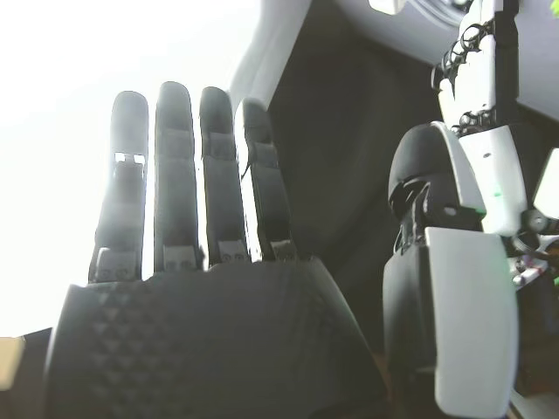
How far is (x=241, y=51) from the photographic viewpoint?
0.413 meters

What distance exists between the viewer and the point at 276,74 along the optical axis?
1.479 ft
